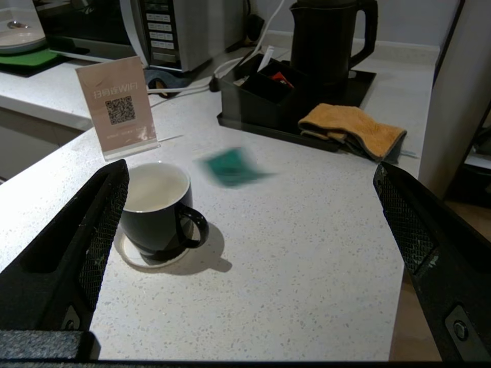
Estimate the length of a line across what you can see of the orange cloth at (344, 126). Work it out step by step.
Actual span ≈ 16.7 cm
Opposite edges: (308, 113), (401, 147)
Span in the image = √((401 − 308)² + (147 − 113)²) = 99 px
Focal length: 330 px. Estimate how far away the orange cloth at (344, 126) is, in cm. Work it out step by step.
Depth = focal length × actual span ÷ span in the image = 330 × 16.7 ÷ 99 = 55.7 cm
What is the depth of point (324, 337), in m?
0.330
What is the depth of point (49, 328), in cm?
7.2
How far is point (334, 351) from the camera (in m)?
0.319
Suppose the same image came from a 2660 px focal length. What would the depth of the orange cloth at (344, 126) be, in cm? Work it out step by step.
Depth = focal length × actual span ÷ span in the image = 2660 × 16.7 ÷ 99 = 448.7 cm
